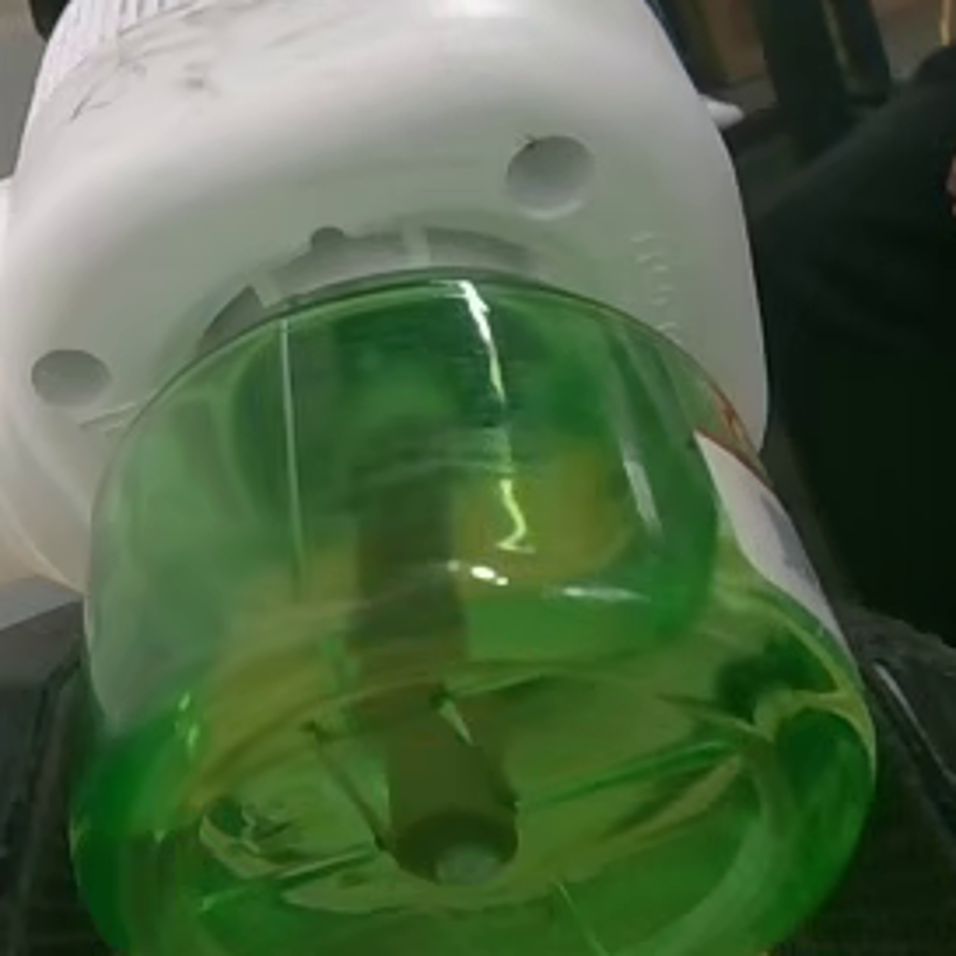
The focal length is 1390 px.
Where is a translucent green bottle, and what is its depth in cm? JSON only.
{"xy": [481, 747], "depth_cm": 6.6}
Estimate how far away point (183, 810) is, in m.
0.067
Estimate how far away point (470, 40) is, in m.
0.082
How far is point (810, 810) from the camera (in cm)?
6.9
